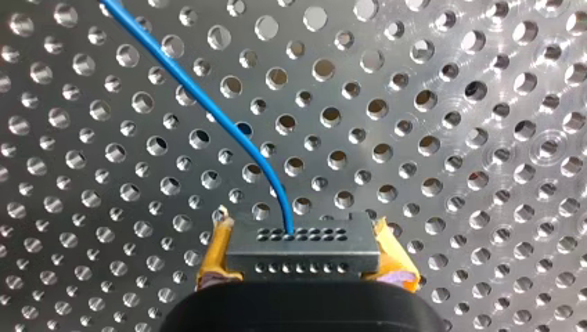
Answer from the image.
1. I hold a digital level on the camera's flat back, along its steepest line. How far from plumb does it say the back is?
69°.
